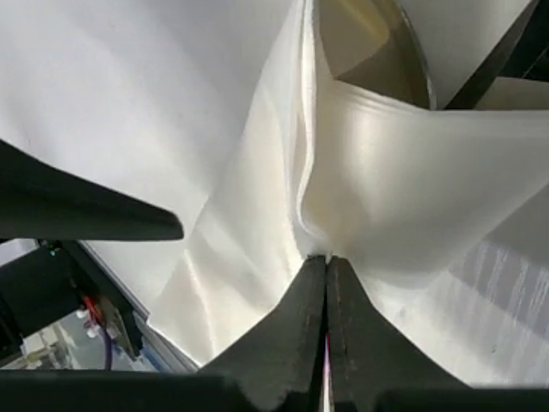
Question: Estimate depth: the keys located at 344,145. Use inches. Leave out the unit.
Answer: Not found.

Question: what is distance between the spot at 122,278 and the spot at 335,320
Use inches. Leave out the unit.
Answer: 14.3

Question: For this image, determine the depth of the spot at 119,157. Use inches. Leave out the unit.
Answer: 13.0

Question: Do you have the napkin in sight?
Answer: Yes.

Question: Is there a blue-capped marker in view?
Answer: No.

